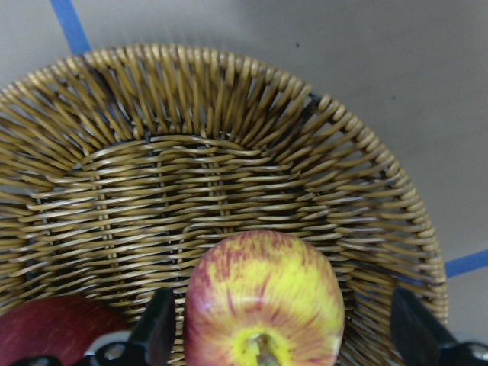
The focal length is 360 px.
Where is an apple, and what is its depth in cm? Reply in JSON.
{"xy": [264, 304], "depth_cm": 13.7}
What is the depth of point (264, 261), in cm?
14.5
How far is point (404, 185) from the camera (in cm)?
15.6
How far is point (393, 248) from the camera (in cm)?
17.8
